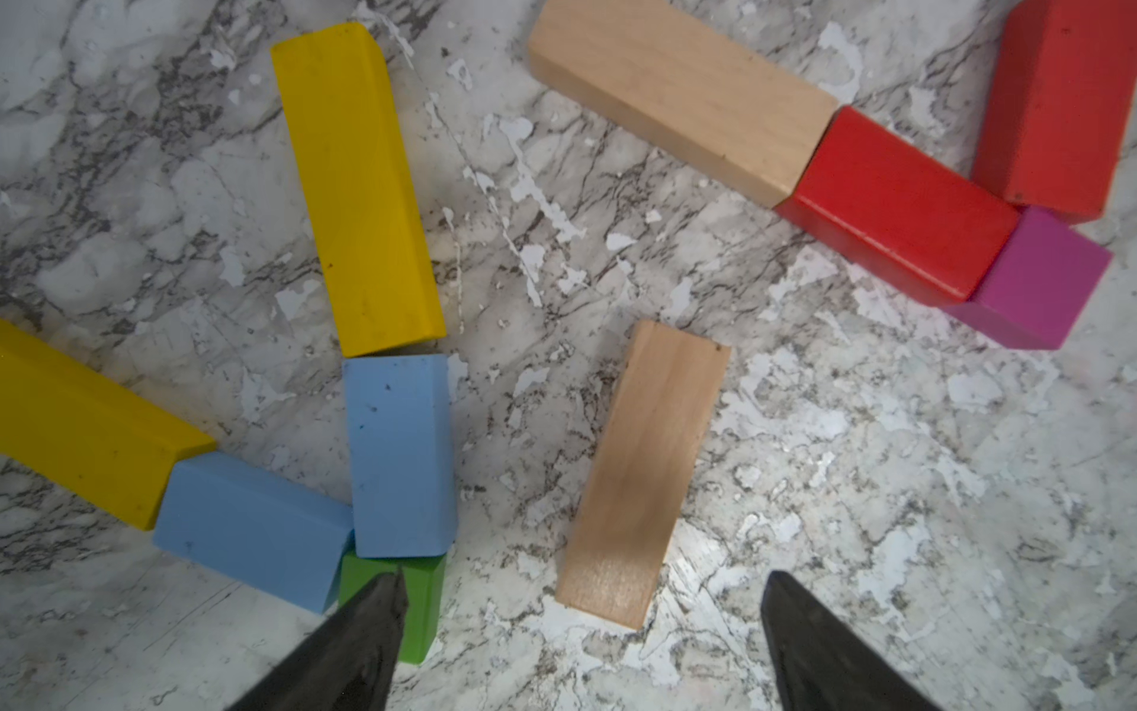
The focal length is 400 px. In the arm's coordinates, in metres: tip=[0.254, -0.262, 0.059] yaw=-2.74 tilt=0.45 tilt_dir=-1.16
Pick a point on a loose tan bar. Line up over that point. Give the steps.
Loose tan bar: pixel (642, 474)
Where the gripper would land: (574, 529)
Offset right in the picture ≈ 0.021 m
Offset up in the picture ≈ 0.017 m
Picture right, in the arm's axes = (cos(yaw), sin(yaw)) = (cos(-2.74), sin(-2.74)) = (-0.920, -0.391)
Picture up, in the arm's axes = (-sin(yaw), cos(yaw)) = (0.391, -0.920)
Move = offset right * picture right + offset up * picture up = 0.021 * (-0.920, -0.391) + 0.017 * (0.391, -0.920) = (-0.013, -0.024) m
Goal = tip + move = (0.254, -0.262) + (-0.013, -0.024) = (0.241, -0.286) m
Length of the move = sqrt((-0.013)^2 + (-0.024)^2) = 0.027 m
Lined up before moving (within 0.02 m)? 0.027 >= 0.02, so no
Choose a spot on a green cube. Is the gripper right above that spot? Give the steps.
Green cube: pixel (426, 602)
Where the gripper would land: (574, 529)
Offset right in the picture ≈ -0.047 m
Offset up in the picture ≈ -0.021 m
Picture right, in the arm's axes = (cos(yaw), sin(yaw)) = (cos(-2.74), sin(-2.74)) = (-0.920, -0.391)
Picture up, in the arm's axes = (-sin(yaw), cos(yaw)) = (0.391, -0.920)
Move = offset right * picture right + offset up * picture up = -0.047 * (-0.920, -0.391) + (-0.021) * (0.391, -0.920) = (0.035, 0.038) m
Goal = tip + move = (0.254, -0.262) + (0.035, 0.038) = (0.289, -0.224) m
Length of the move = sqrt(0.035^2 + 0.038^2) = 0.052 m
Lined up (within 0.02 m)? 0.052 >= 0.02, so no
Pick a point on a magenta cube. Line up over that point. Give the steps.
Magenta cube: pixel (1046, 276)
Where the gripper would land: (574, 529)
Offset right in the picture ≈ 0.140 m
Offset up in the picture ≈ 0.073 m
Picture right, in the arm's axes = (cos(yaw), sin(yaw)) = (cos(-2.74), sin(-2.74)) = (-0.920, -0.391)
Picture up, in the arm's axes = (-sin(yaw), cos(yaw)) = (0.391, -0.920)
Move = offset right * picture right + offset up * picture up = 0.140 * (-0.920, -0.391) + 0.073 * (0.391, -0.920) = (-0.100, -0.122) m
Goal = tip + move = (0.254, -0.262) + (-0.100, -0.122) = (0.154, -0.384) m
Length of the move = sqrt((-0.100)^2 + (-0.122)^2) = 0.158 m
Lined up before moving (within 0.02 m)? 0.158 >= 0.02, so no
